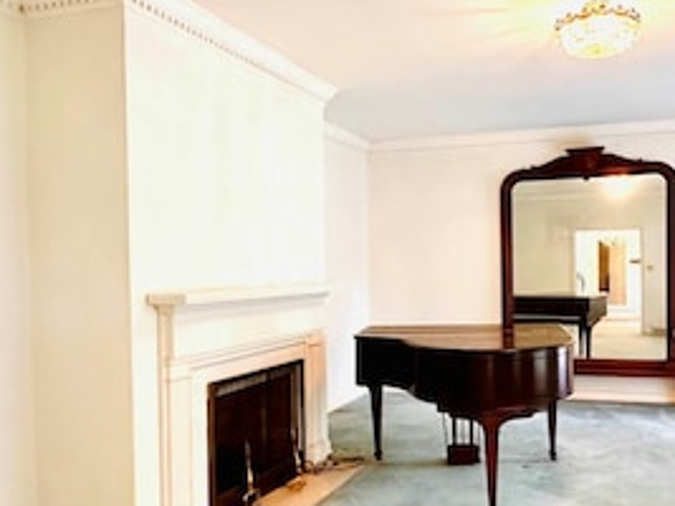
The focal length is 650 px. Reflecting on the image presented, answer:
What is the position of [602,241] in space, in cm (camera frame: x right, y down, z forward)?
(248, -10, 566)

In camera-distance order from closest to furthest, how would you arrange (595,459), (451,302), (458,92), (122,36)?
1. (122,36)
2. (595,459)
3. (458,92)
4. (451,302)

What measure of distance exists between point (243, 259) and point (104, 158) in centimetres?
95

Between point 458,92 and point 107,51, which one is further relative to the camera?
point 458,92

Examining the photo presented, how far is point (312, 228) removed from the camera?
4.38 metres

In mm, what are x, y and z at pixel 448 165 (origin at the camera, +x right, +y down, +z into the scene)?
(1165, -857, 6395)

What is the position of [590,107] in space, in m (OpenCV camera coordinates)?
(2.08, -1.17, 5.04)

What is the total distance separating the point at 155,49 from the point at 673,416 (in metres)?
4.59

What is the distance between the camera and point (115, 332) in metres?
2.94

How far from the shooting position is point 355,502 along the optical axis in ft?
11.5

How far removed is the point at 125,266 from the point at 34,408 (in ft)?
2.65

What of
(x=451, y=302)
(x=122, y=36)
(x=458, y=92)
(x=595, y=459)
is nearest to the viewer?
(x=122, y=36)

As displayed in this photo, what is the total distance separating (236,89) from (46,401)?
1793 mm

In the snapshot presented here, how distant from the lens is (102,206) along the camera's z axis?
9.75 ft

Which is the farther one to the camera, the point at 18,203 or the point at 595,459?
the point at 595,459

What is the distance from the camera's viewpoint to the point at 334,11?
3.25 metres

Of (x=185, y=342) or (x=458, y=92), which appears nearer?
(x=185, y=342)

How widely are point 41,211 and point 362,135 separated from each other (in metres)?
3.75

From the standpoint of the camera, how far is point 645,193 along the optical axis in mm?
5525

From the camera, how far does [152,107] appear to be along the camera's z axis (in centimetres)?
307

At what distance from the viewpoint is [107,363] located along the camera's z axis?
2.96m

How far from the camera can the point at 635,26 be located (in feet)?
9.35

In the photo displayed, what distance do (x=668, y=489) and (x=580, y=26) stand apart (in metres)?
2.52
